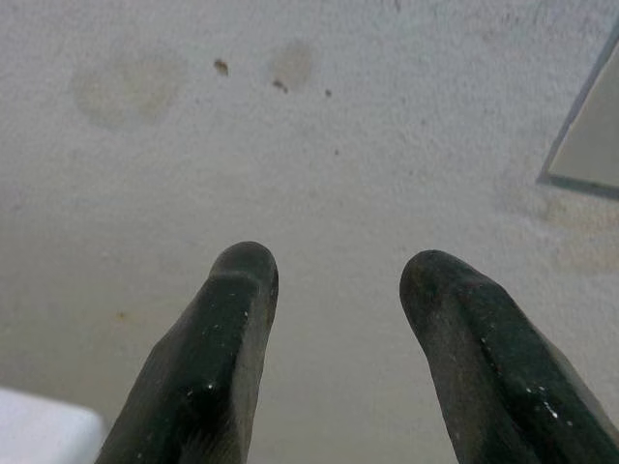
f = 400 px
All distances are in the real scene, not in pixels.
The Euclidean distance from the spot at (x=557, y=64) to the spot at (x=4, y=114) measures 33.6 centimeters.
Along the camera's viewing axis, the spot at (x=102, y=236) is 30.4 centimeters out.
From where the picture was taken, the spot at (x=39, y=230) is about 31.5 centimeters away.
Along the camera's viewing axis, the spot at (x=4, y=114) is 26.7 centimeters out.
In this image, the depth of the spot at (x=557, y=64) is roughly 18.7 centimeters.
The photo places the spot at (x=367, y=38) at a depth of 20.0 centimeters.
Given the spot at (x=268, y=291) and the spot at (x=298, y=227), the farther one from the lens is the spot at (x=298, y=227).
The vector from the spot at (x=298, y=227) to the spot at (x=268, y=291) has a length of 17.7 centimeters.
